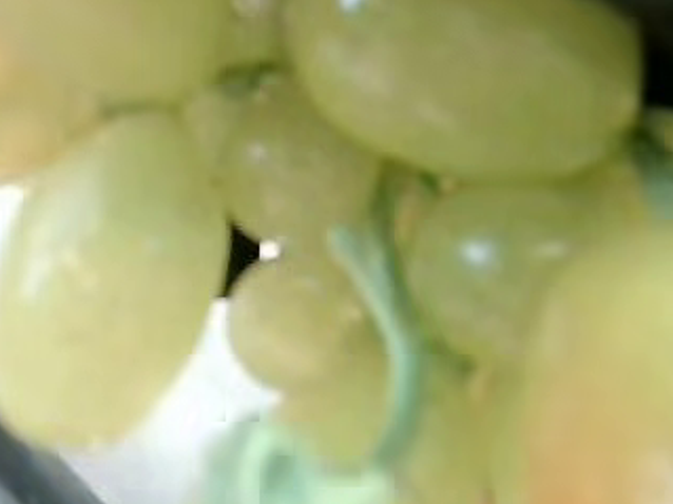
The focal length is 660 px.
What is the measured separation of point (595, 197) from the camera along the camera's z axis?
68 millimetres

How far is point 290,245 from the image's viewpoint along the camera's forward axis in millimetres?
81

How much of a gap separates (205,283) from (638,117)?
0.051 meters

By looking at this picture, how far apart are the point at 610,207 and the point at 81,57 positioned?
0.055 metres

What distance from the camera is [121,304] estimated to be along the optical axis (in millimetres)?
73

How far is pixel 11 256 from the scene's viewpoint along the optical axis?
0.074 m

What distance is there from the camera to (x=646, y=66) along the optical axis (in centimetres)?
6.4

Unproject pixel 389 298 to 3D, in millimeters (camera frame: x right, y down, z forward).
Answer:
(6, 5, 75)

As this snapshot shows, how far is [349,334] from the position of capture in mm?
83

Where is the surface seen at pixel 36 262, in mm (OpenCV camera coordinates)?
(-34, 1, 71)

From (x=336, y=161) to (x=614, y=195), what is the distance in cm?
2.8

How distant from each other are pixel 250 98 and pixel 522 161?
0.031 m

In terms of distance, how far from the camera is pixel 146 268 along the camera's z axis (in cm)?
7.4

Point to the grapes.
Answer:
(281, 207)

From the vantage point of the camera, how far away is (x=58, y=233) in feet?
0.232
